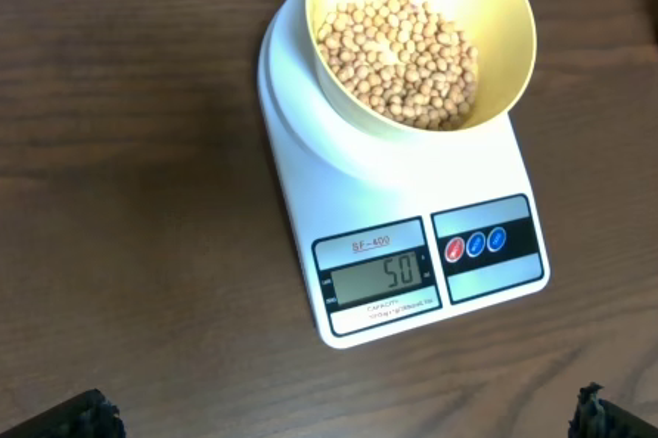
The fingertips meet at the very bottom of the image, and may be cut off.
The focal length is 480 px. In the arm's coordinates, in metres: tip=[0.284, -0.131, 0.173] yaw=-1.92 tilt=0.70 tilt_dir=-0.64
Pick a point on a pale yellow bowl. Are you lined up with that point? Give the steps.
Pale yellow bowl: at (490, 28)
Spot straight below the gripper: (271, 384)
Error right in the image ≈ 0.108 m
Error up in the image ≈ 0.195 m
Image right, in the arm's axes = (cos(yaw), sin(yaw)) = (cos(-1.92), sin(-1.92)) = (-0.342, -0.940)
Image up, in the arm's axes = (-sin(yaw), cos(yaw)) = (0.940, -0.342)
Move = error right * image right + error up * image up = 0.108 * (-0.342, -0.940) + 0.195 * (0.940, -0.342) = (0.146, -0.168) m
Target = tip + move = (0.284, -0.131) + (0.146, -0.168) = (0.430, -0.299) m
Length of the move = sqrt(0.146^2 + (-0.168)^2) = 0.223 m
Lined up (within 0.02 m)? 0.223 >= 0.02, so no
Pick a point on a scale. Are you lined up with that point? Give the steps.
Scale: at (415, 217)
Spot straight below the gripper: (271, 384)
Error right in the image ≈ 0.077 m
Error up in the image ≈ 0.094 m
Image right, in the arm's axes = (cos(yaw), sin(yaw)) = (cos(-1.92), sin(-1.92)) = (-0.342, -0.940)
Image up, in the arm's axes = (-sin(yaw), cos(yaw)) = (0.940, -0.342)
Move = error right * image right + error up * image up = 0.077 * (-0.342, -0.940) + 0.094 * (0.940, -0.342) = (0.062, -0.105) m
Target = tip + move = (0.284, -0.131) + (0.062, -0.105) = (0.346, -0.236) m
Length of the move = sqrt(0.062^2 + (-0.105)^2) = 0.122 m
Lined up (within 0.02 m)? 0.122 >= 0.02, so no
